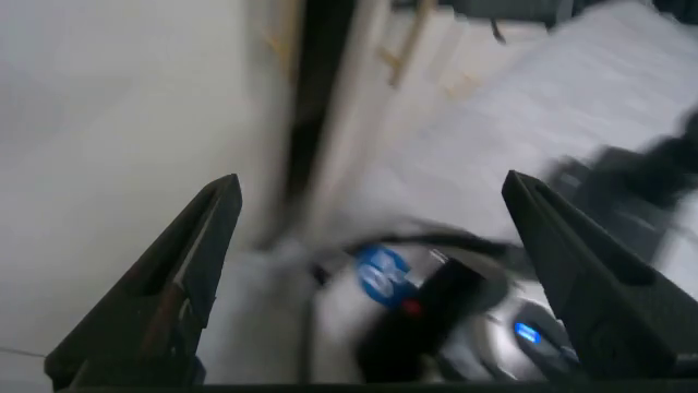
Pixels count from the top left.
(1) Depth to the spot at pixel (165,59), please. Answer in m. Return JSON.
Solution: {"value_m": 0.248}
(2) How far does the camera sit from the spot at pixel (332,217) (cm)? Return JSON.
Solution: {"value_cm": 88.8}
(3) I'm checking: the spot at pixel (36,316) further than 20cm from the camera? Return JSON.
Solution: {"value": true}
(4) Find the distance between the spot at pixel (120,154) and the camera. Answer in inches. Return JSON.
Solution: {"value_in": 11.2}
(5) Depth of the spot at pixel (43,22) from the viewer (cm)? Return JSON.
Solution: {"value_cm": 17.0}
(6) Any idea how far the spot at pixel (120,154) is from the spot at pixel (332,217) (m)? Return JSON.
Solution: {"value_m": 0.626}
